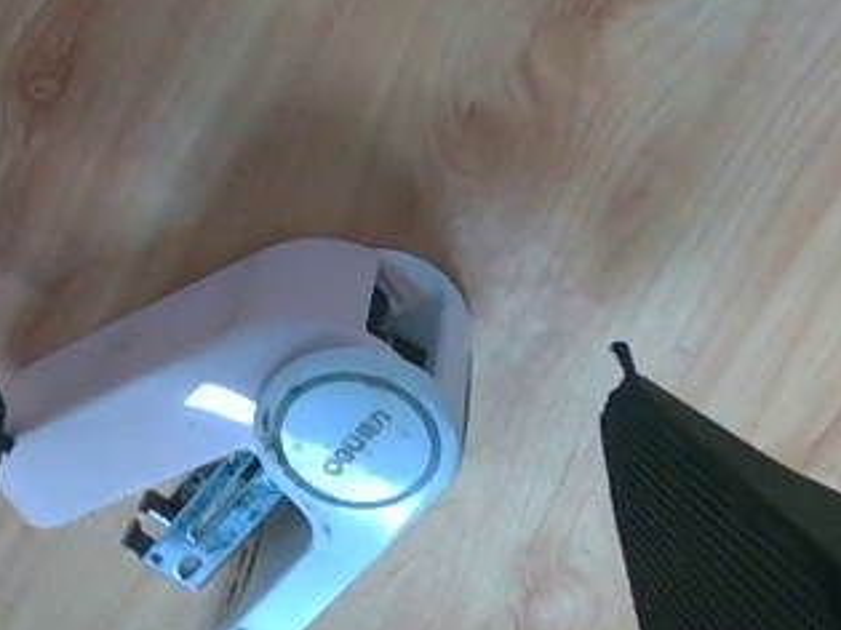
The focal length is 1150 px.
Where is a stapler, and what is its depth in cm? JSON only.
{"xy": [257, 409], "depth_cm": 14.2}
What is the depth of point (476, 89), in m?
0.147
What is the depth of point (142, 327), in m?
0.154
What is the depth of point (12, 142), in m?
0.154
